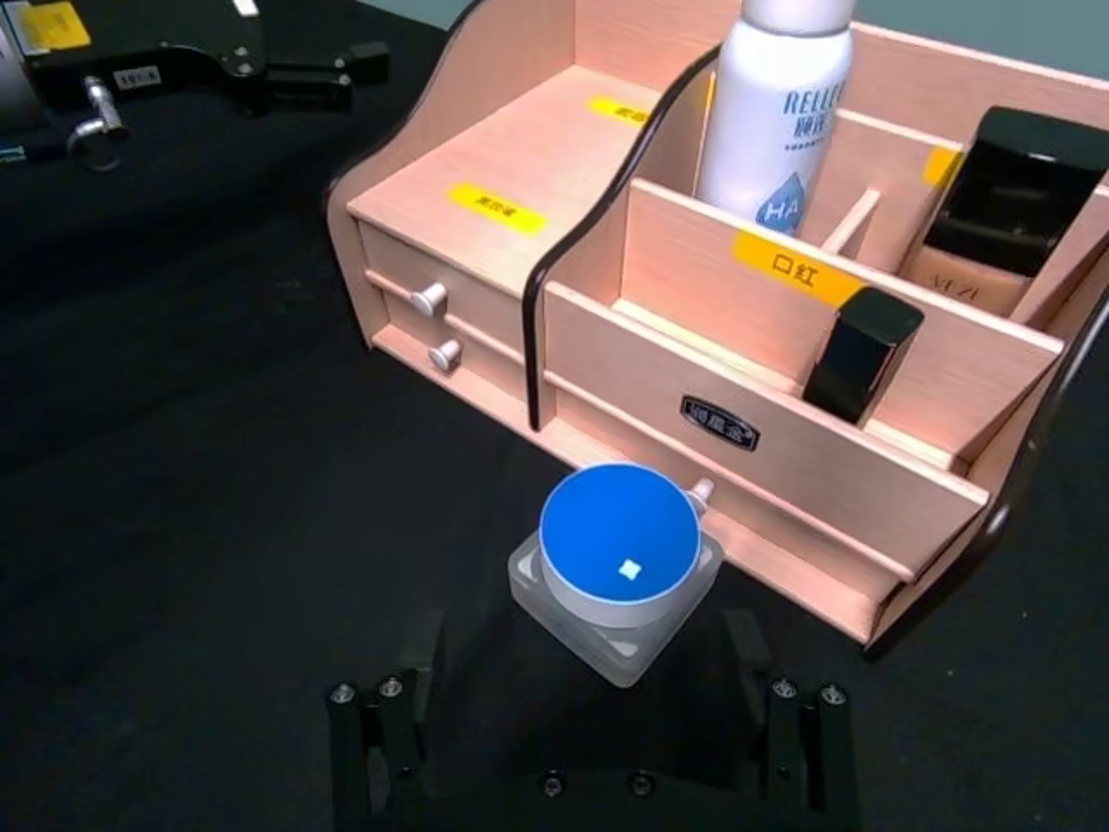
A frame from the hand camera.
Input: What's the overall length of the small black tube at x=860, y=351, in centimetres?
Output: around 4.0 centimetres
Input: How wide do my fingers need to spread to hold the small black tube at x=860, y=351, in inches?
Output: around 0.7 inches
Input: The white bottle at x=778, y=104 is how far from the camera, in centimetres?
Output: around 22.4 centimetres
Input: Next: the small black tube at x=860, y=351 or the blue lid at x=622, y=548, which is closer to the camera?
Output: the small black tube
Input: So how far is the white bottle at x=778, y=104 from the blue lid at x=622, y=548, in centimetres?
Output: around 15.7 centimetres
